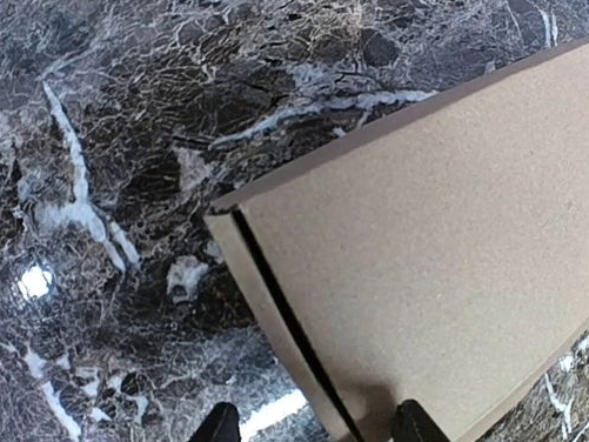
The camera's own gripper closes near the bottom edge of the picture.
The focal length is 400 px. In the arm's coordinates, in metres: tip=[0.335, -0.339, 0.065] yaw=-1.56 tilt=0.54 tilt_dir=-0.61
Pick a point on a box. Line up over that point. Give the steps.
Box: at (424, 259)
Spot straight below the gripper: (321, 420)
Error right in the picture ≈ 0.025 m
Error up in the picture ≈ 0.041 m
Picture right, in the arm's axes = (cos(yaw), sin(yaw)) = (cos(-1.56), sin(-1.56)) = (0.011, -1.000)
Picture up, in the arm's axes = (-sin(yaw), cos(yaw)) = (1.000, 0.011)
Move = error right · picture right + error up · picture up = 0.025 · (0.011, -1.000) + 0.041 · (1.000, 0.011) = (0.041, -0.025) m
New position = tip + move = (0.335, -0.339) + (0.041, -0.025) = (0.376, -0.364) m
Distance to move = √(0.041² + (-0.025)²) = 0.048 m
Already lined up (within 0.02 m)? 0.048 ≥ 0.02, so no
